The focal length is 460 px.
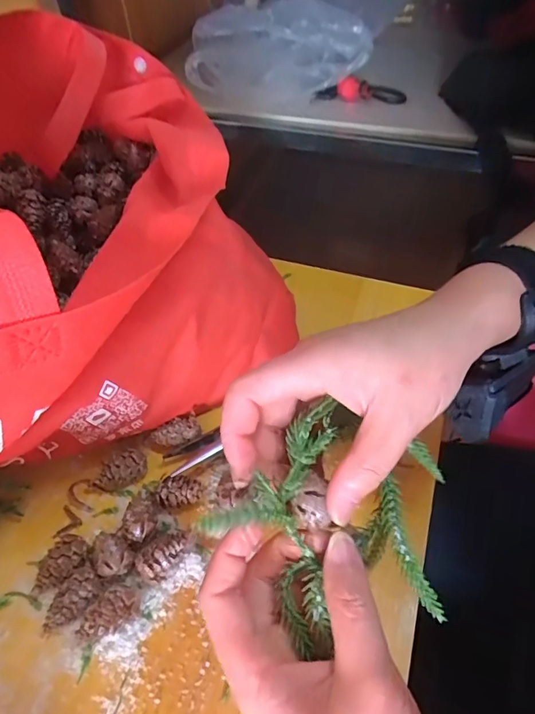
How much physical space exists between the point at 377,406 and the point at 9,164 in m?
0.420

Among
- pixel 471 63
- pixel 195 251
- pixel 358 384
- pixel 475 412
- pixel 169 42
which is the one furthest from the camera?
pixel 169 42

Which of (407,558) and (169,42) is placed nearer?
(407,558)

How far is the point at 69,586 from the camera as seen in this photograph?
0.882 ft

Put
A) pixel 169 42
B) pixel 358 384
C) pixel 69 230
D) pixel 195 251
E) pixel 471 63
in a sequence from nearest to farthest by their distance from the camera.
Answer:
pixel 358 384 → pixel 195 251 → pixel 69 230 → pixel 471 63 → pixel 169 42

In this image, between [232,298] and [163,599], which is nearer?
[163,599]

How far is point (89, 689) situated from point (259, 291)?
27.8 cm

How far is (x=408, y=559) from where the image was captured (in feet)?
0.654

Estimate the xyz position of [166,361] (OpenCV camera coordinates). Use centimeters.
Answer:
(-6.6, 0.3, 30.2)

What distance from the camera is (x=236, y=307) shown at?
34.6 centimetres

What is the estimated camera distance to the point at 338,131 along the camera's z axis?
610 mm

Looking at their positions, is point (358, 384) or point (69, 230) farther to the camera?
point (69, 230)

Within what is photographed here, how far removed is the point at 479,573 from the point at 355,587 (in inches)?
12.99

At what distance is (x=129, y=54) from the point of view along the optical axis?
0.434m

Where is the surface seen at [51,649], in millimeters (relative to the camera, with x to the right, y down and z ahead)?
(-124, 168, 264)

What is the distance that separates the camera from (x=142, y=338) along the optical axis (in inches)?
11.28

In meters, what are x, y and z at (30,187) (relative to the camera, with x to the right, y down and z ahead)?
(-0.203, -0.145, 0.393)

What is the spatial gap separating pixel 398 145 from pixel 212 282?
1.245 ft

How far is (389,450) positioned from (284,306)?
214 millimetres

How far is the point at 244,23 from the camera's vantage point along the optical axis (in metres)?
0.614

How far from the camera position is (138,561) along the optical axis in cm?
28.0

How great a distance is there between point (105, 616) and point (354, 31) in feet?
2.250

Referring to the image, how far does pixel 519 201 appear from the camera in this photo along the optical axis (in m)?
0.603
